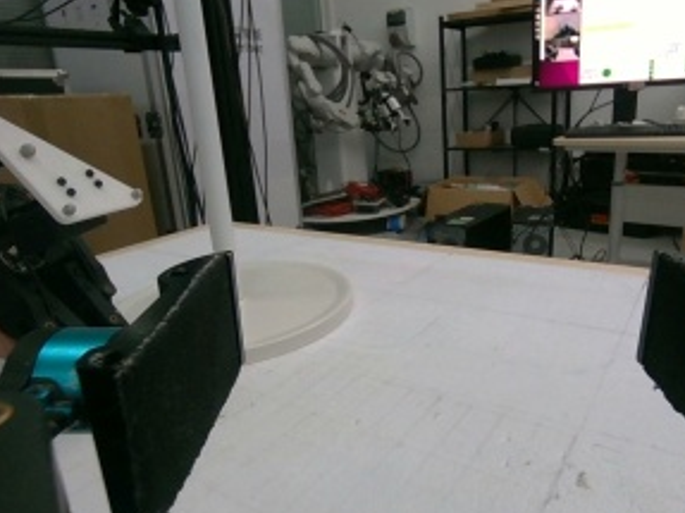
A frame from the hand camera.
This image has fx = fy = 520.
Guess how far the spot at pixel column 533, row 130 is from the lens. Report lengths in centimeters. The camera is 289.3 cm from the spot at pixel column 533, row 130.
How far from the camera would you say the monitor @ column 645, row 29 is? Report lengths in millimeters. Approximately 1633 mm.
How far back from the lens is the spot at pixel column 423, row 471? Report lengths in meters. 0.242 m.
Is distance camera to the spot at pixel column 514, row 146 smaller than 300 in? yep
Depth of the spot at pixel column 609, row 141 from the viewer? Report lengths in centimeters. The camera is 145.9 cm from the spot at pixel column 609, row 141.
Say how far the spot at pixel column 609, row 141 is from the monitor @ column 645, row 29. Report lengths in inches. Roughly 19.7 in in a straight line.
